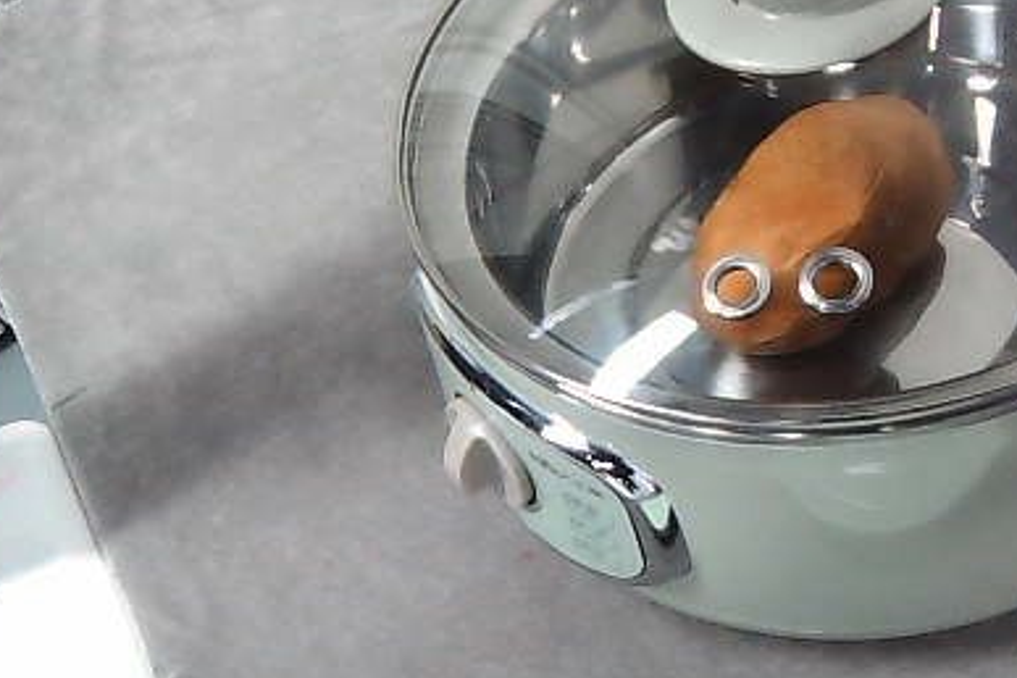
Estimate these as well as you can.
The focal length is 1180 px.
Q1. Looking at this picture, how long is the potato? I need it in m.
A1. Approx. 0.089 m

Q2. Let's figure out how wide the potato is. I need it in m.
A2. Approx. 0.062 m

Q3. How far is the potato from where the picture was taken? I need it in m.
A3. Approx. 0.349 m

